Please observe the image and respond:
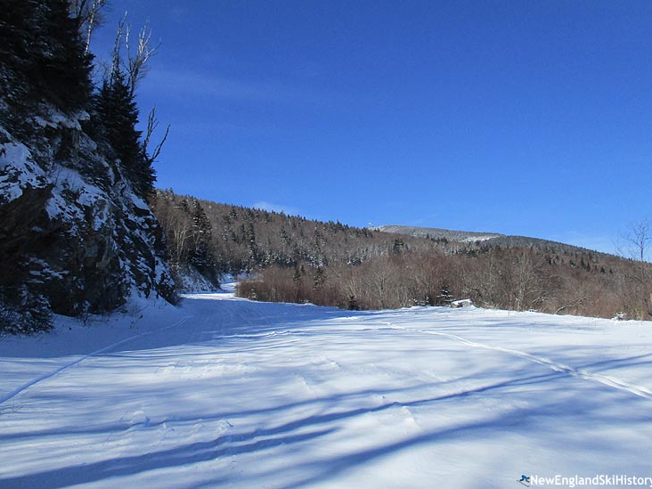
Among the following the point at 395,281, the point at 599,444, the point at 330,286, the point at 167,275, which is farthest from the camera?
the point at 330,286

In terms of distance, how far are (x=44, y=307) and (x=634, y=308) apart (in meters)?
28.0

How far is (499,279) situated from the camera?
3464 cm

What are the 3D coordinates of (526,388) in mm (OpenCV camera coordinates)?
(2093, 1503, 4004)

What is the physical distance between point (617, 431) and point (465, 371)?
1915 mm

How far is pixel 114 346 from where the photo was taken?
8.20 m

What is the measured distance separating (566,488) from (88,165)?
16.5 meters

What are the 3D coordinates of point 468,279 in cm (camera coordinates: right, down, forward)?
(1389, 338, 3737)

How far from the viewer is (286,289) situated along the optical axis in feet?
171

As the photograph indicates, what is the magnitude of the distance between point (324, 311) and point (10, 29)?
1821 cm

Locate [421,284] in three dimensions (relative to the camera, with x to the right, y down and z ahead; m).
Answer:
(9.80, 4.10, 39.37)

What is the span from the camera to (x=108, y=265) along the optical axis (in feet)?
44.0

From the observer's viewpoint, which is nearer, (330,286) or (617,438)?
(617,438)

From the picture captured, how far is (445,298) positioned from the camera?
1442 inches

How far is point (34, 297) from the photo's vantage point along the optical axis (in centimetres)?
852

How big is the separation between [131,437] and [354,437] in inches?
70.9

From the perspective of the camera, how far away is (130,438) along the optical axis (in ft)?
10.2

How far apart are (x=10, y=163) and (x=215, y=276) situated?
68930 millimetres

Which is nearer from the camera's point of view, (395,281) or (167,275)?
(167,275)

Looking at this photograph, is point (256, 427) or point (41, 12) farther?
point (41, 12)

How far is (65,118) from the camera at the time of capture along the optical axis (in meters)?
12.7

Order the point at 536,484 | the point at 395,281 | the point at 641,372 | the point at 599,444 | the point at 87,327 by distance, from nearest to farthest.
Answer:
the point at 536,484
the point at 599,444
the point at 641,372
the point at 87,327
the point at 395,281

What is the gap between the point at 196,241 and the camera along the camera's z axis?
6635cm
